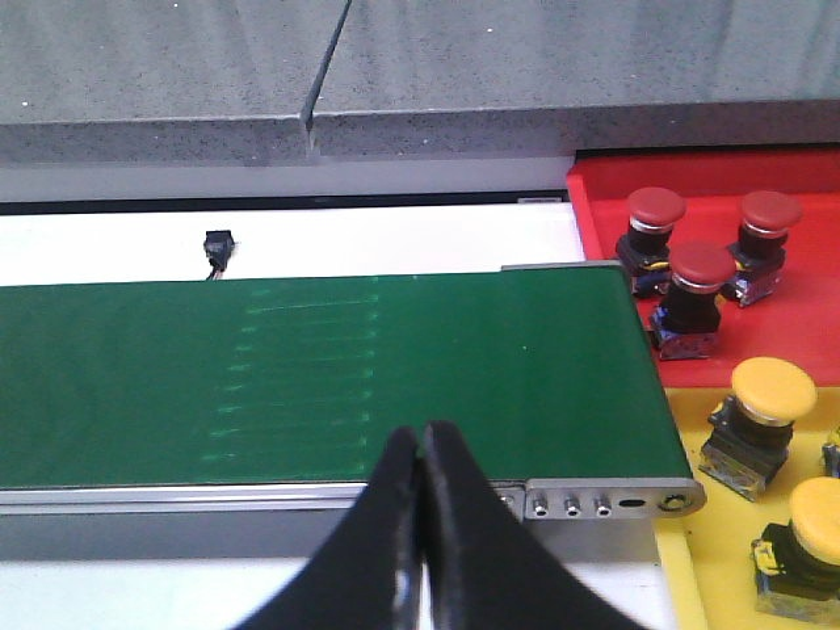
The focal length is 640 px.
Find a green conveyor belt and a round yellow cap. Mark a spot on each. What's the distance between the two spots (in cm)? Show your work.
Green conveyor belt: at (229, 381), depth ≈ 35.2 cm
Round yellow cap: at (815, 499), depth ≈ 27.7 cm
Offset across the image ≈ 27.4 cm
Depth offset = 35.2 − 27.7 = 7.5 cm
Straight-line distance = √(offset across the image² + depth offset²) = √(27.4² + 7.5²) = 28.4 cm
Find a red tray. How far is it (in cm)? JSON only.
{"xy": [794, 324], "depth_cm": 44.8}
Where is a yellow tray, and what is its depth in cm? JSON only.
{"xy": [704, 547], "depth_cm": 34.0}
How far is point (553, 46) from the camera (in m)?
0.590
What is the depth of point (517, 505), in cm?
30.4
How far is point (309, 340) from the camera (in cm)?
37.1
